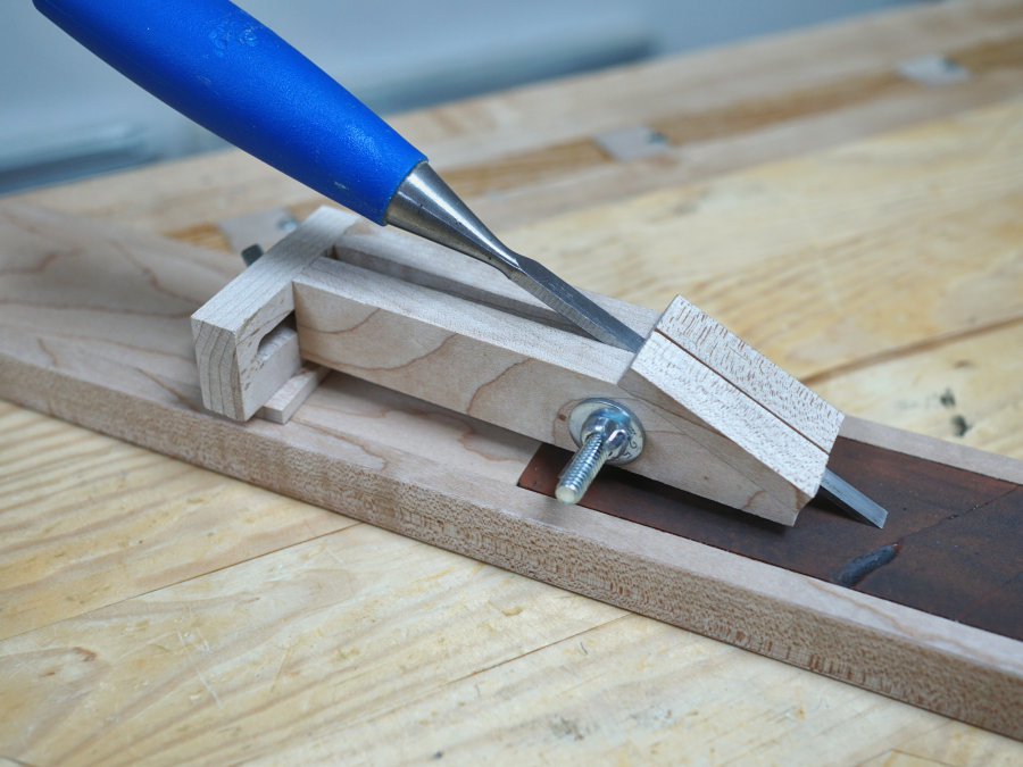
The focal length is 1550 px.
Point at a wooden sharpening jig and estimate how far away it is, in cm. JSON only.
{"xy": [516, 367], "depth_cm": 41.1}
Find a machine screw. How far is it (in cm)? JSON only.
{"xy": [598, 444], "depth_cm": 40.1}
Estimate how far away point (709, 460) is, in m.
0.405
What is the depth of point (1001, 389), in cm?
49.3
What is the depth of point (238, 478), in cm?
45.1
